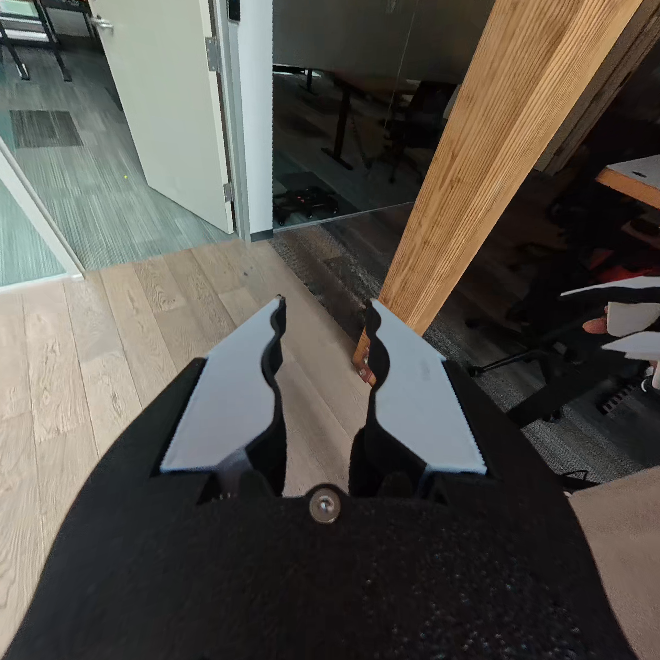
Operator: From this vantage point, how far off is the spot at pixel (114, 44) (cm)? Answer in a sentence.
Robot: From the lens, the spot at pixel (114, 44) is about 155 centimeters away.
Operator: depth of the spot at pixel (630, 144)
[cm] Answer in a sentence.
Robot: In this image, the depth of the spot at pixel (630, 144) is roughly 172 centimeters.
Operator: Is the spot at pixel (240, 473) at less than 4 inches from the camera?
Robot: Yep
